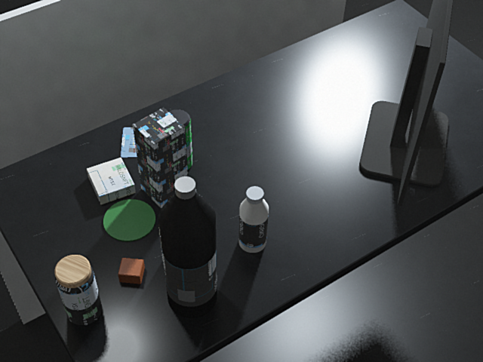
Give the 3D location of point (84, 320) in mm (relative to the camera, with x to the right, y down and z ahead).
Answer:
(-267, 236, 1209)

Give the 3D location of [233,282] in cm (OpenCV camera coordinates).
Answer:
(-1.4, 18.4, 128.9)

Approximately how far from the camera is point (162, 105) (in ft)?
5.19

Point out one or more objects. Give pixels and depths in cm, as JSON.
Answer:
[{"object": "monitor", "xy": [419, 99], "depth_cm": 130.0}, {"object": "bottle", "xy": [253, 221], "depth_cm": 125.8}]

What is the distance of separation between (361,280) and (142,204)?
1.16 metres

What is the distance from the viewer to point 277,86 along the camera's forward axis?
5.349ft

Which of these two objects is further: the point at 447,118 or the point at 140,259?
the point at 447,118

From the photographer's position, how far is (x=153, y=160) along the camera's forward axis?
1296 mm

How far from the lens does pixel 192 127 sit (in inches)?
60.68

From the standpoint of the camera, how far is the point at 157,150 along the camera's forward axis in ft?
4.18

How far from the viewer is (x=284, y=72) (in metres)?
1.66

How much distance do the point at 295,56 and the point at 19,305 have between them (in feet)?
3.74

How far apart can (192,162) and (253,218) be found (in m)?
0.26

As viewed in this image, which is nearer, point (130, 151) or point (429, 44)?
point (429, 44)

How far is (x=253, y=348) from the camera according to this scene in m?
2.19

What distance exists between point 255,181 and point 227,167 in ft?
0.23

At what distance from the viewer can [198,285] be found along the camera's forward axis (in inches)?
45.84

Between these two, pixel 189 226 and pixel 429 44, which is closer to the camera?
pixel 189 226
